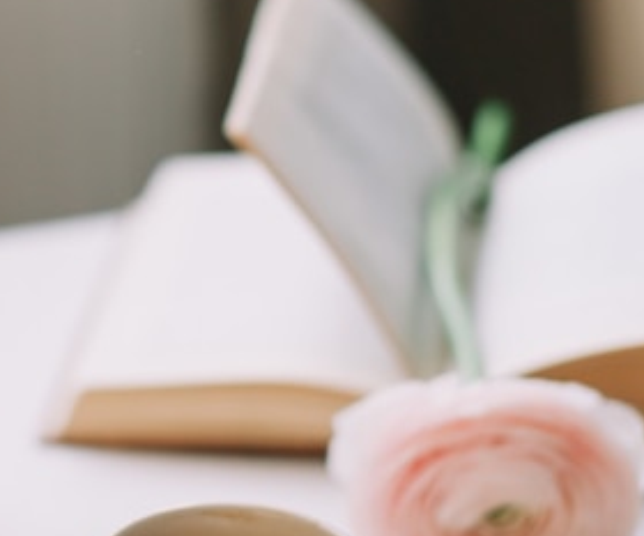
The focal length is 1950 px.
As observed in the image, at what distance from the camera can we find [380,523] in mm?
841

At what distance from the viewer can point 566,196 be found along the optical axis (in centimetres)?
108

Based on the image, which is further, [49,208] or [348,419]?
[49,208]

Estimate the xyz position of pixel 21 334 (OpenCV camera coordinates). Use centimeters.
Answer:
(-17, 4, 107)

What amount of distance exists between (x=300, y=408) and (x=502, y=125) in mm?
299

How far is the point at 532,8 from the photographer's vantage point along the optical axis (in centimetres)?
188

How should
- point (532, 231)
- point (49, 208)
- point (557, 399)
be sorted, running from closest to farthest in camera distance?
point (557, 399)
point (532, 231)
point (49, 208)

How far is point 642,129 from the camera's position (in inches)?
43.7

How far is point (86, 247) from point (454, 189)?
0.23 meters

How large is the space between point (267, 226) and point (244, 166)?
0.11 metres

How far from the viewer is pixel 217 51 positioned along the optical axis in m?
1.81

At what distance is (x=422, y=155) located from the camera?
1.13 metres

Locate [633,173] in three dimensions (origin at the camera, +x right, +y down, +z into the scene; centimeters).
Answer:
(17, -5, 107)

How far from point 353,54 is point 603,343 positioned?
0.27 m

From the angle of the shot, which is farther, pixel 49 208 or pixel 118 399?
pixel 49 208

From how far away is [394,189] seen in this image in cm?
105

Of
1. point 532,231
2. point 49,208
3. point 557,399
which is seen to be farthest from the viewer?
point 49,208

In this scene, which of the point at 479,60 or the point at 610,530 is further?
the point at 479,60

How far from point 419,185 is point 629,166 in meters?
0.11

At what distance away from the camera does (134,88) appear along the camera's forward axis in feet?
5.72

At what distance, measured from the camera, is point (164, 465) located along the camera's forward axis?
950mm

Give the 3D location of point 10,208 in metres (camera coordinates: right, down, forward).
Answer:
(-0.28, -0.05, 1.73)

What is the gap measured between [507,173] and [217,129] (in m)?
0.72
